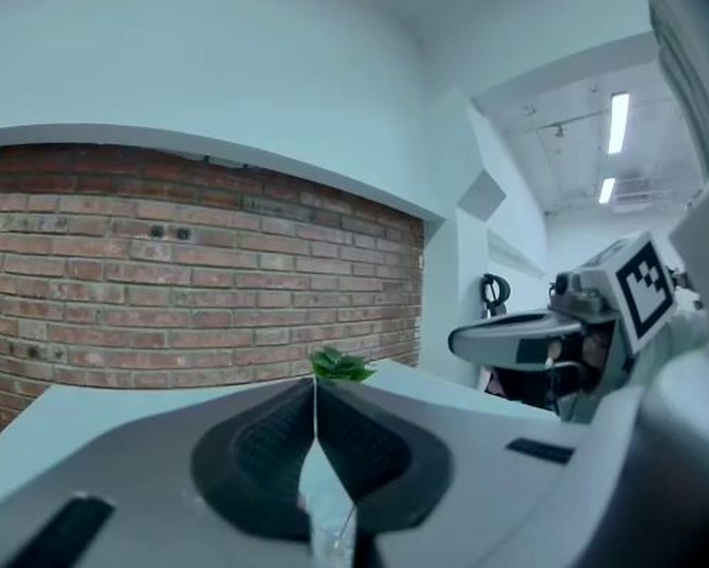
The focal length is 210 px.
How far is pixel x=393, y=254 to pixel x=438, y=236?
A) 15.5cm B) 8.5cm C) 4.6cm D) 28.5cm
Answer:
D)
I'd like the distance from the camera to pixel x=474, y=249.
A) 108.9cm B) 227.3cm C) 52.2cm
Answer:
A)
Judging by depth only, is pixel x=438, y=236 nearer to the viewer than pixel x=390, y=373?
A) Yes B) No
Answer:
B)
What's the depth to pixel x=393, y=254?
A) 168.4cm B) 97.5cm
Answer:
B)
Determine whether pixel x=327, y=273 is located at a distance greater than 100cm from the camera.
A) No B) Yes
Answer:
A)
